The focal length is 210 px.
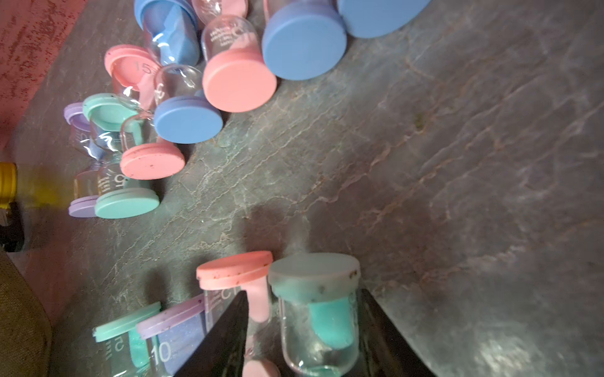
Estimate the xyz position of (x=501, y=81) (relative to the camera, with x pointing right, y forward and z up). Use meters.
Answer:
(0.088, 0.092, 0.041)

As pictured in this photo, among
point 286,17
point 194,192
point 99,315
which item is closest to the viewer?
point 286,17

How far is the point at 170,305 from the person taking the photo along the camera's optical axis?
0.186 meters

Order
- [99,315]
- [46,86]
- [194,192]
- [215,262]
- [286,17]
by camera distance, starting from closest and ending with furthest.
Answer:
1. [286,17]
2. [215,262]
3. [194,192]
4. [99,315]
5. [46,86]

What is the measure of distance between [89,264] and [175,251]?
0.561 feet

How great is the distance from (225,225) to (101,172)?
11.6 cm

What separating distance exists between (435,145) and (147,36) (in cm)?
21.5

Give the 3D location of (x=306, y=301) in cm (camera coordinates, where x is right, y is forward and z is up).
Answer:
(0.3, 8.8, -4.6)

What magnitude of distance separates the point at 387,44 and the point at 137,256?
271 millimetres

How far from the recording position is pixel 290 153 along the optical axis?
13.8 centimetres

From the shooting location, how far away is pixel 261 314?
12.7 cm

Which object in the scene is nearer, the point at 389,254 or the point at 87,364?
the point at 389,254

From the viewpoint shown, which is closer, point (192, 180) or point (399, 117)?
point (399, 117)

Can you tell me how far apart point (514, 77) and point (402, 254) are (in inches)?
3.41

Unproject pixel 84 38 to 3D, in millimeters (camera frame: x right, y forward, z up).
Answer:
(-311, 307, 197)

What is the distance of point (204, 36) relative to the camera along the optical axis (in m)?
0.127

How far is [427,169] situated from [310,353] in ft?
0.312

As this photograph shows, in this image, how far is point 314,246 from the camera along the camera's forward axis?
127mm

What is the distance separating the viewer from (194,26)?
173mm

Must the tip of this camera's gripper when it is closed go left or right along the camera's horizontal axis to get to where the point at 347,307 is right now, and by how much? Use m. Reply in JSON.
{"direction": "right", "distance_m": 0.023}

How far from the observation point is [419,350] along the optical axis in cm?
10.0

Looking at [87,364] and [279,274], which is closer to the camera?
[279,274]

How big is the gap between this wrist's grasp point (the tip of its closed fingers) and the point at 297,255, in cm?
3.1

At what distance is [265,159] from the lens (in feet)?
0.483

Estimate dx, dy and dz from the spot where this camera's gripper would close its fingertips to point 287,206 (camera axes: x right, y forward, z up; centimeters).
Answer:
(-0.6, 4.3, 3.7)

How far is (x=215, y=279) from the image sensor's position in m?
0.108

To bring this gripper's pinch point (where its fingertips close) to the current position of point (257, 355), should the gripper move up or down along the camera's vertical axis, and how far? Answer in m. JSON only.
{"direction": "down", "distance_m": 0.057}
